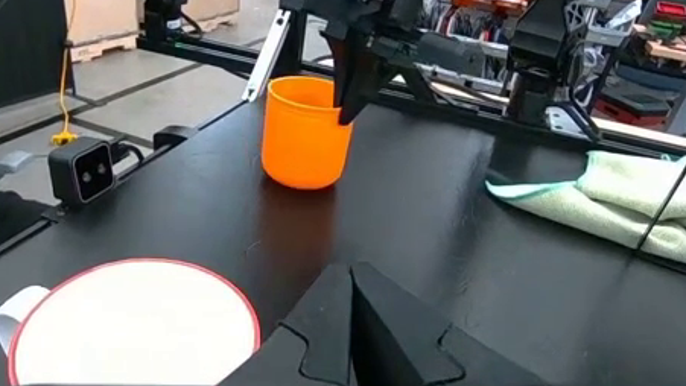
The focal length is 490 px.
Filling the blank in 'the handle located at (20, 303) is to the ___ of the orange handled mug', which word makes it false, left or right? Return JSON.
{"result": "right"}
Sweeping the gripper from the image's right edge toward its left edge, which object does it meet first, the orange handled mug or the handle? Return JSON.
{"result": "the orange handled mug"}
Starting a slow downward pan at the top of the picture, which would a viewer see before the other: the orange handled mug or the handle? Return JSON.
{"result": "the orange handled mug"}
